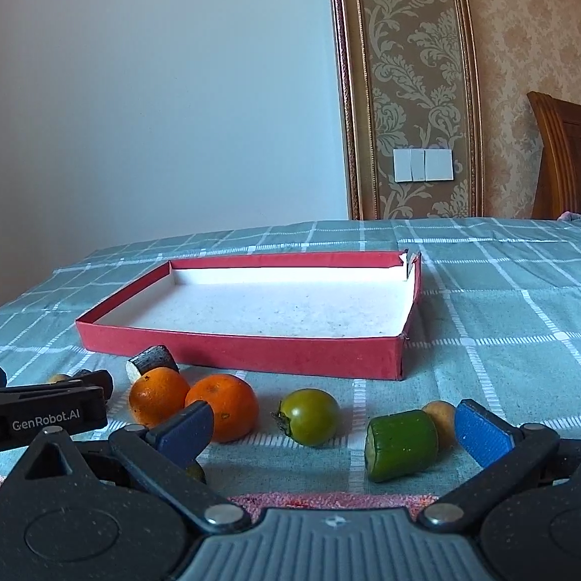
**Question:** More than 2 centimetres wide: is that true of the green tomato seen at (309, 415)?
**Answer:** Yes

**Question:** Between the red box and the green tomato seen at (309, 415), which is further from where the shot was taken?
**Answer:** The red box

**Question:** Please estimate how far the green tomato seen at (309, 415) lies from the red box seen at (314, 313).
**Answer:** 17.5 centimetres

